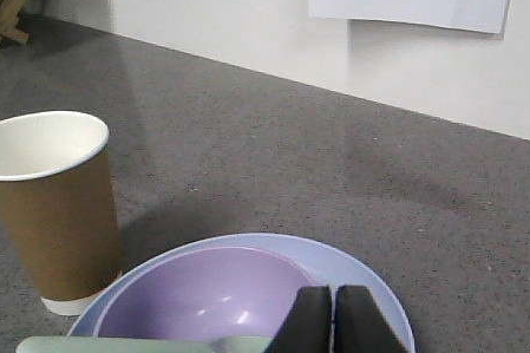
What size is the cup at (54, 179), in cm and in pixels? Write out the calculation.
Real span ≈ 13.4 cm
Endpoints: (18, 116), (112, 279)
Span in the image = √((112 - 18)² + (279 - 116)²) = 188 px
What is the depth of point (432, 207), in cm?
55.6
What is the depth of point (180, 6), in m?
0.859
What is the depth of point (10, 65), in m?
0.850
